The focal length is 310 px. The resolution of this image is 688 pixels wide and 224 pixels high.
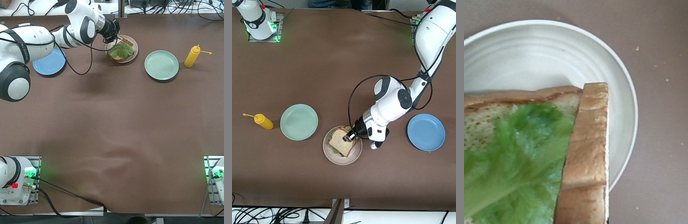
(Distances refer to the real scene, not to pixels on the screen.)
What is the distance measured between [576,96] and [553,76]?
0.03 metres

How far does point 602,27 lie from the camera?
0.918 feet

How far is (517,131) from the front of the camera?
0.737 ft

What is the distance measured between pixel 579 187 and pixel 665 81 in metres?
0.25

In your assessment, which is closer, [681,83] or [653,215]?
[681,83]

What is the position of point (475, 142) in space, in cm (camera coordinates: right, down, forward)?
(-6.8, 2.1, 21.6)

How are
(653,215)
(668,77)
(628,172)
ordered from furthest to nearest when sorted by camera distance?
(653,215) > (628,172) > (668,77)

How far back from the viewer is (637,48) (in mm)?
305

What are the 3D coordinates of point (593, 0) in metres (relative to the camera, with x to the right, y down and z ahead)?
(0.015, -0.096, 0.267)

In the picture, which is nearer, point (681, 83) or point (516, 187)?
point (516, 187)

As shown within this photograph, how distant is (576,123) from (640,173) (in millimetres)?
244

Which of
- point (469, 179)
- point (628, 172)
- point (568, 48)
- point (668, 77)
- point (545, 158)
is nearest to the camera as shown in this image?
point (469, 179)

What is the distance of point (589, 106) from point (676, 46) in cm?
20.3

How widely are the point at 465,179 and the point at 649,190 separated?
26.1cm

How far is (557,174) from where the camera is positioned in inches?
9.05

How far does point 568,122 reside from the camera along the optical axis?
0.798ft

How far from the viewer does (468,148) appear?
214 millimetres

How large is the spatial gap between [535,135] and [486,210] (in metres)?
0.07

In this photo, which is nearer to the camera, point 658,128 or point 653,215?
point 658,128

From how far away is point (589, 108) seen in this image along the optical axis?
0.543ft

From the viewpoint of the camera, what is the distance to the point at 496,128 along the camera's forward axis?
21.9 centimetres

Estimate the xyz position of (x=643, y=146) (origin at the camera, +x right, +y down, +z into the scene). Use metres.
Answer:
(0.080, 0.040, 0.358)

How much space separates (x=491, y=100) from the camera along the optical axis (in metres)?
0.22
